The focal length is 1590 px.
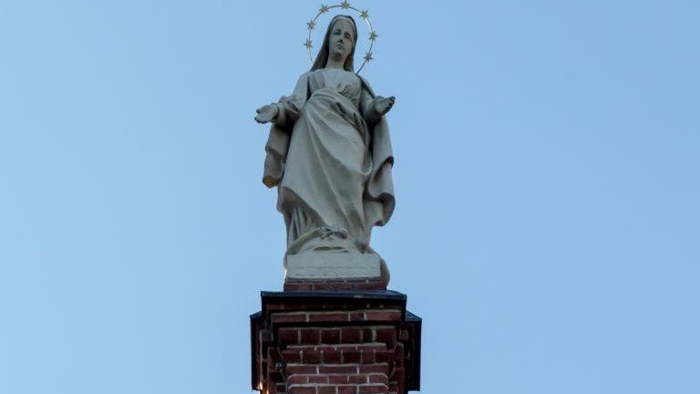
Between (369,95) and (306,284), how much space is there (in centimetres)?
254

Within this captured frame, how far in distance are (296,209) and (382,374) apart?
2.11 metres

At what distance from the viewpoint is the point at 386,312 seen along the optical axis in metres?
12.1

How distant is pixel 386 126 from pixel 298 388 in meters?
3.22

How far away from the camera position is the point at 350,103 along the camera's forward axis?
14.2 metres

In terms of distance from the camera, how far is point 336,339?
39.5 feet

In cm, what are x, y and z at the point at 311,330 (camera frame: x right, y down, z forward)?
(-29, 101, 1209)

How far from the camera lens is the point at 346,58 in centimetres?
1494

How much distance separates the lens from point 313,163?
535 inches

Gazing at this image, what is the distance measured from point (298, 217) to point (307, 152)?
62 cm

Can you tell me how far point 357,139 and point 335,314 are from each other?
227 cm

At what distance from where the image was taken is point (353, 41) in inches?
589

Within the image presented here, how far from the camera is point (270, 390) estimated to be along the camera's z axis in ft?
39.8

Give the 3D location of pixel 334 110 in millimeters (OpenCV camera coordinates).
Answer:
(-133, -759, 14031)

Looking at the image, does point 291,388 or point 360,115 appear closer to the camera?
point 291,388

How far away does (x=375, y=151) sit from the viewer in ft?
45.9

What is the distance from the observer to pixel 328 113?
1399cm

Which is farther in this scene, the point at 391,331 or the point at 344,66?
the point at 344,66

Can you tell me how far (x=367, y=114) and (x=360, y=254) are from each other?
1.79 m

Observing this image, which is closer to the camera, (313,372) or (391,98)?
(313,372)

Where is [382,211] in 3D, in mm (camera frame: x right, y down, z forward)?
(278, 121, 13680)
